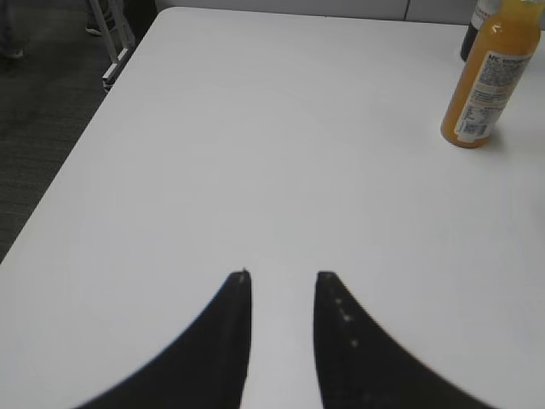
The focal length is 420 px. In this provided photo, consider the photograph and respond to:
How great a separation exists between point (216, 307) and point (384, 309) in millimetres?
299

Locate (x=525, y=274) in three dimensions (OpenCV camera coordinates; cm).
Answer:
(22.6, 7.4, 38.0)

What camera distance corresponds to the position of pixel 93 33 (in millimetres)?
2033

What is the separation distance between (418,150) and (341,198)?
117 mm

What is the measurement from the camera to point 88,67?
185.6 cm

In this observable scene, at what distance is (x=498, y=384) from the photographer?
12.67 inches

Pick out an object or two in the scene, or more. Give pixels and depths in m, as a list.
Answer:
- juice bottle (490,77): 0.413 m

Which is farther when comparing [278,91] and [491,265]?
[278,91]

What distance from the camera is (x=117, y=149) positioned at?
19.97 inches

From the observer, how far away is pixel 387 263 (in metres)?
0.392

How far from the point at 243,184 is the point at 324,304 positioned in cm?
36.8

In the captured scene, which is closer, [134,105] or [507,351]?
[507,351]

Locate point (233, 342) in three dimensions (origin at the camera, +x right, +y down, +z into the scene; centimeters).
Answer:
(-0.8, 3.1, 8.6)

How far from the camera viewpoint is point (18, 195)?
138.8cm

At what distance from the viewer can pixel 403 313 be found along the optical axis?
0.360 meters

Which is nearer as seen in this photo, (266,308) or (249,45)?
(266,308)

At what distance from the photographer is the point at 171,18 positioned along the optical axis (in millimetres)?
709

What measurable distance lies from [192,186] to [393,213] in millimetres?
219
